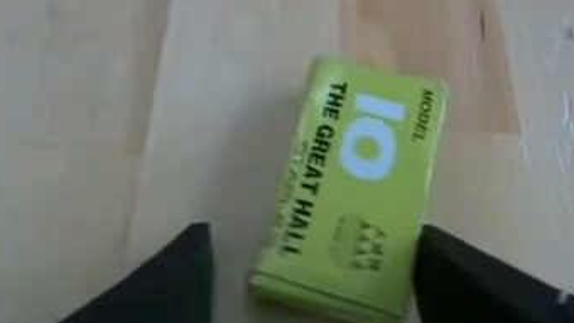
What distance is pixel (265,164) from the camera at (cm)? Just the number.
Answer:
11.4
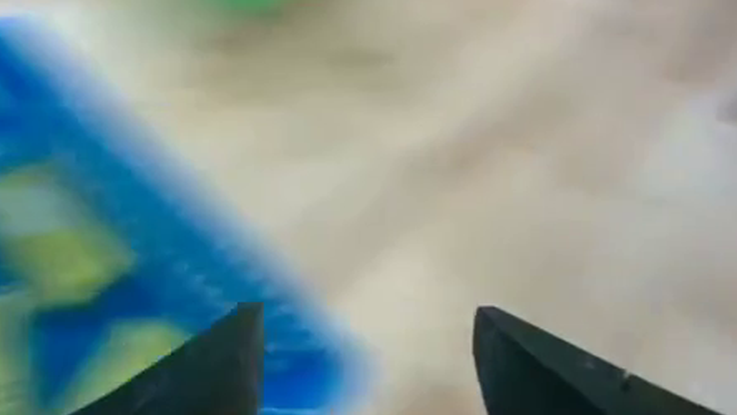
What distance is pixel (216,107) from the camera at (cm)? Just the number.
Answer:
25.8
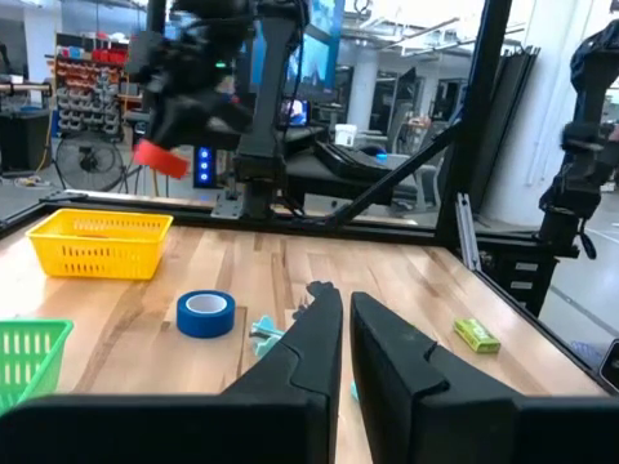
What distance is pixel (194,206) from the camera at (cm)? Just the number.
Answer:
92.0
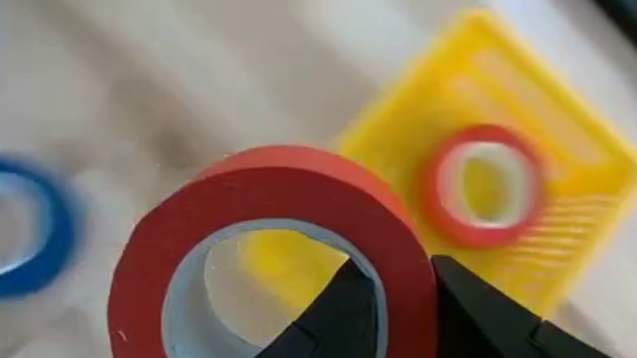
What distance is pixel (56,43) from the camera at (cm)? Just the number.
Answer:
26.6
